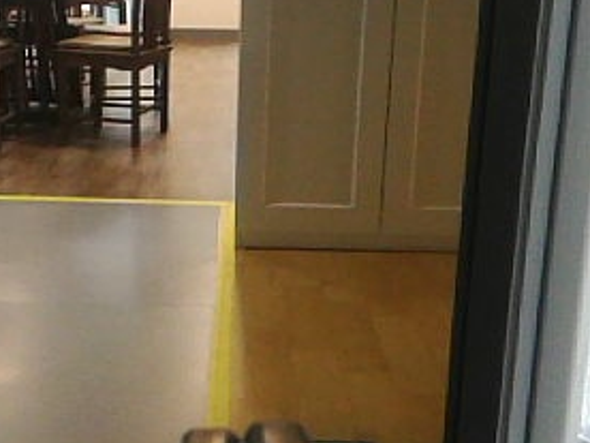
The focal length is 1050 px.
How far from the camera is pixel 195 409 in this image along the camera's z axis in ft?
7.782

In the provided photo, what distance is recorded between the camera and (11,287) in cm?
313.3

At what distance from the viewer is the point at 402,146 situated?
12.045ft

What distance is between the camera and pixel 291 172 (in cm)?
369.2

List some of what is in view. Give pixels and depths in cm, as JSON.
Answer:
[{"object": "cream cabinet", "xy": [362, 1], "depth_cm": 352.8}]

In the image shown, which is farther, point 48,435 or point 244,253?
point 244,253

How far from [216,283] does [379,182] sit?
2.605 feet

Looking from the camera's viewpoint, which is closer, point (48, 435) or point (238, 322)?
point (48, 435)

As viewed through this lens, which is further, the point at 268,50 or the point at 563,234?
the point at 268,50

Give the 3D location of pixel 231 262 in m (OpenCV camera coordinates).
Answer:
(-0.207, 0.134, 3.433)

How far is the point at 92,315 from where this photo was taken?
9.623ft

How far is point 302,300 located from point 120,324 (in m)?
0.580

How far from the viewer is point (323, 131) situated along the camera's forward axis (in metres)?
3.654

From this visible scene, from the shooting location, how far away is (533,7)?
712 mm

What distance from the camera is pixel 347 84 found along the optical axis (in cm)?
360.8

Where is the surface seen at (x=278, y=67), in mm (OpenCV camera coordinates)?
(-56, -522, 3588)

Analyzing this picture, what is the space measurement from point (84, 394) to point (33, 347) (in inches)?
13.11

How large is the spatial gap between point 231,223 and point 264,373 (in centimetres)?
129.9
